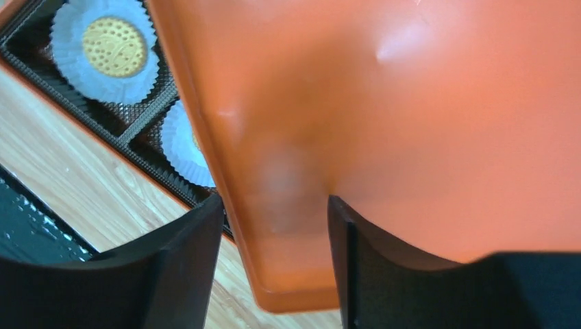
Input: in this photo, which way does the lid have to slide to end up at the cookie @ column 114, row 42: right or left?
Output: left
Input: To bring the white pleated paper cup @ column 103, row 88 into line with the stationary gripper, toward which side of the picture should it be moved?
Output: right
Input: does moving the lid to the white pleated paper cup mean bringing it closer to the camera or farther from the camera?
Output: farther
